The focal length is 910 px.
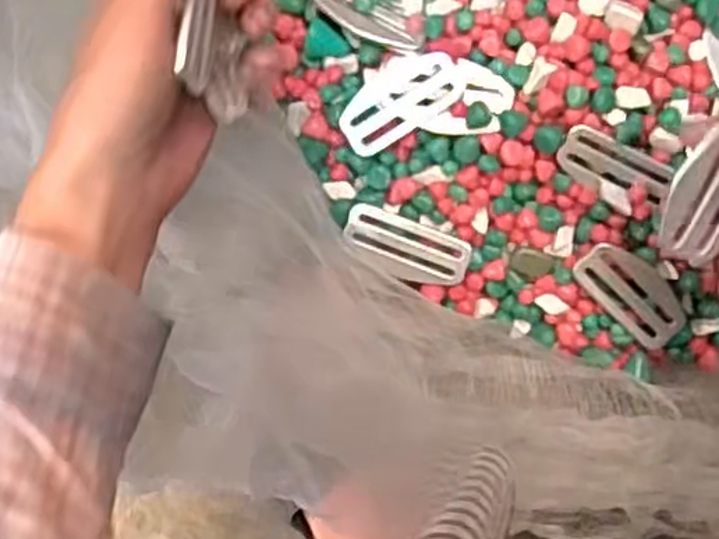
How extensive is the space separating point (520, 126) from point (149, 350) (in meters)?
0.18

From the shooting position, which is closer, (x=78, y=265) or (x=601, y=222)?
(x=78, y=265)

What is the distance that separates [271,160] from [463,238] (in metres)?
0.10

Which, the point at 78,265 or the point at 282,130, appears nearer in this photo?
the point at 78,265

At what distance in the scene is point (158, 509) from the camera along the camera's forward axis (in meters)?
0.65

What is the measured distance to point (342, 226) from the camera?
429 mm

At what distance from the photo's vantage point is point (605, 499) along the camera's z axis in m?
0.39

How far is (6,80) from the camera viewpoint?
400mm

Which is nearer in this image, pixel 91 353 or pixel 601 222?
pixel 91 353

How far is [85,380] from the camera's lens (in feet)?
1.05

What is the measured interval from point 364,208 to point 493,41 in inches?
3.80

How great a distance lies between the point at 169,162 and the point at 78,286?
0.195ft

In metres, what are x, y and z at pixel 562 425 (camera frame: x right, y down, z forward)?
(0.087, 0.067, 0.389)

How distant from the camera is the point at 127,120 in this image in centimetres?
32.6

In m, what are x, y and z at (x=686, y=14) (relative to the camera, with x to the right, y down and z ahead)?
(0.153, -0.119, 0.414)

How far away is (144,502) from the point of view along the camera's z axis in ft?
2.13

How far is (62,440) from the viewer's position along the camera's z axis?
313 mm

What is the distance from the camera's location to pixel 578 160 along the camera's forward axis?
1.371ft

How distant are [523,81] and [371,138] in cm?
7.4

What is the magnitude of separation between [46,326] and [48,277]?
0.67 inches

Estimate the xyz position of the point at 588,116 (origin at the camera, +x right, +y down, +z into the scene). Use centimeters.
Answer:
(10.4, -7.0, 40.6)
